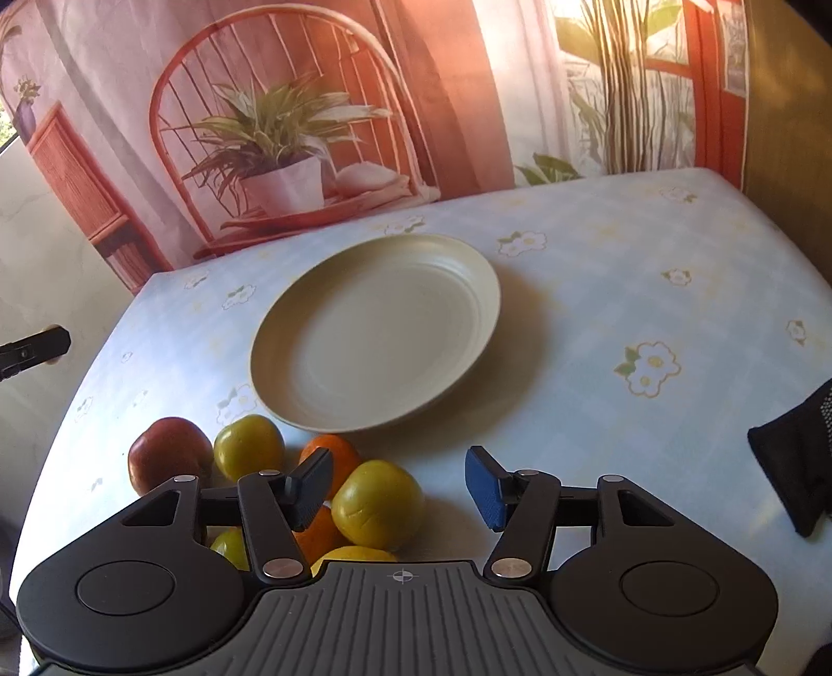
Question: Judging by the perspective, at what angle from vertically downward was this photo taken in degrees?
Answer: approximately 46°

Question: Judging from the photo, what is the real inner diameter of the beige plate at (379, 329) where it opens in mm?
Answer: approximately 186 millimetres

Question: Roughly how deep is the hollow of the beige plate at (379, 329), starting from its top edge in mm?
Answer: approximately 22 millimetres

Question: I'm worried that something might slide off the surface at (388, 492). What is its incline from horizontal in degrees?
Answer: approximately 34°

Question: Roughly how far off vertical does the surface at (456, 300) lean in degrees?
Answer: approximately 77°

